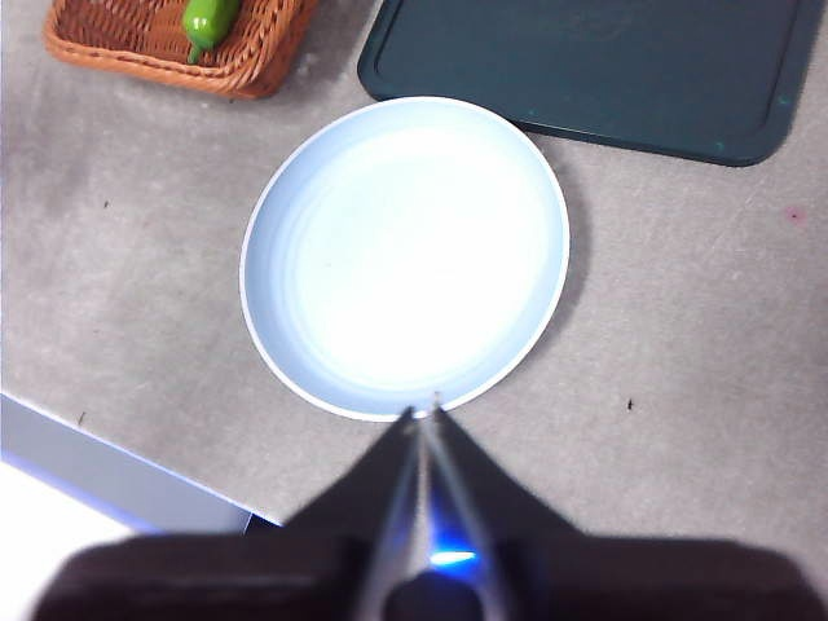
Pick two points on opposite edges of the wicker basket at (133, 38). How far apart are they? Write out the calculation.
Physical size: about 17.0 cm
Edges: (48, 49), (295, 49)
Size in the image = 295 - 48 = 247 px
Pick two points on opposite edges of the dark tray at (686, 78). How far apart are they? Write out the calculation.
Physical size: about 26.4 cm
Edges: (362, 82), (801, 82)
Size in the image = 801 - 362 = 439 px
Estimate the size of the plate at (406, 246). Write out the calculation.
Physical size: about 19.7 cm
Edges: (241, 289), (566, 225)
Size in the image = sqrt((566 - 241)^2 + (289 - 225)^2) = 331 px
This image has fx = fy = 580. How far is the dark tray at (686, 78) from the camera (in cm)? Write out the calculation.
Depth = focal length * physical size / size in the image = 580 * 26.4 / 439 = 34.9 cm
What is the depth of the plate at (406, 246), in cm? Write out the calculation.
Depth = focal length * physical size / size in the image = 580 * 19.7 / 331 = 34.5 cm
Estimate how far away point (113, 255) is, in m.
0.42
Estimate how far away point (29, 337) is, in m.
0.42
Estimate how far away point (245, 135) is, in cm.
42.2
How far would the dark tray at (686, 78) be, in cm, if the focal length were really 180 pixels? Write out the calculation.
Depth = focal length * physical size / size in the image = 180 * 26.4 / 439 = 10.8 cm
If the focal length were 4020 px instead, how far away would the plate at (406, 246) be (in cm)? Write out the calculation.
Depth = focal length * physical size / size in the image = 4020 * 19.7 / 331 = 239.3 cm
